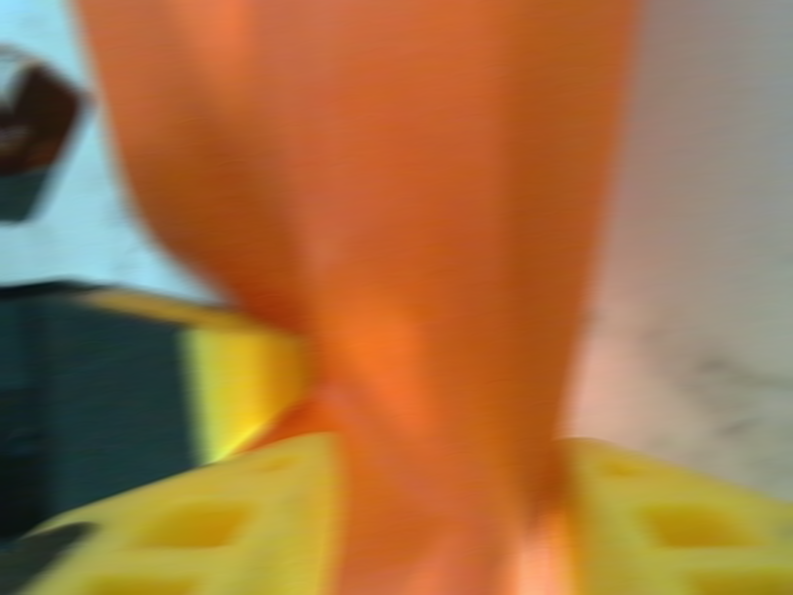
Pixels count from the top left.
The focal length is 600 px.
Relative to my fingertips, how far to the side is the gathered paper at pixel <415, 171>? Left by 0.7cm
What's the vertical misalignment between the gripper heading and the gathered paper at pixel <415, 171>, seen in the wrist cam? Up by 3.1cm
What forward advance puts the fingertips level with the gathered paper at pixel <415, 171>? ~5.1cm
